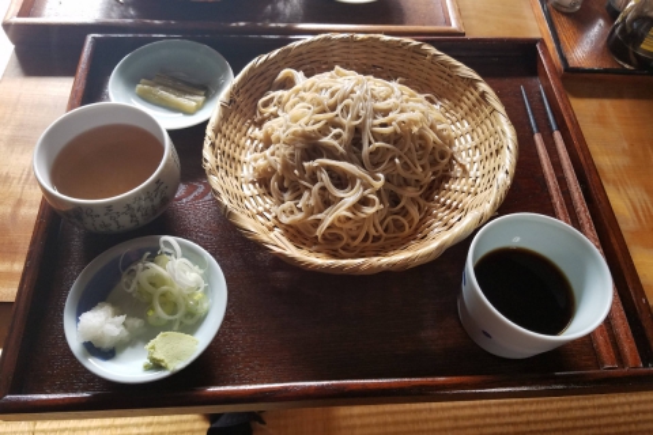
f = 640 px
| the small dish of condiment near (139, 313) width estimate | 9.9 centimeters. |
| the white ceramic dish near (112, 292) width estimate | 9.9 centimeters. |
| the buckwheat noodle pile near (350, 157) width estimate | 13.6 centimeters. |
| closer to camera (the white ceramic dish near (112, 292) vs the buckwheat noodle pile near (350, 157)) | The white ceramic dish. |
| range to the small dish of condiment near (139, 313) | 38.0 centimeters. |
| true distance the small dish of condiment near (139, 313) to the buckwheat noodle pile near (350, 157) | 17.9 centimeters. |
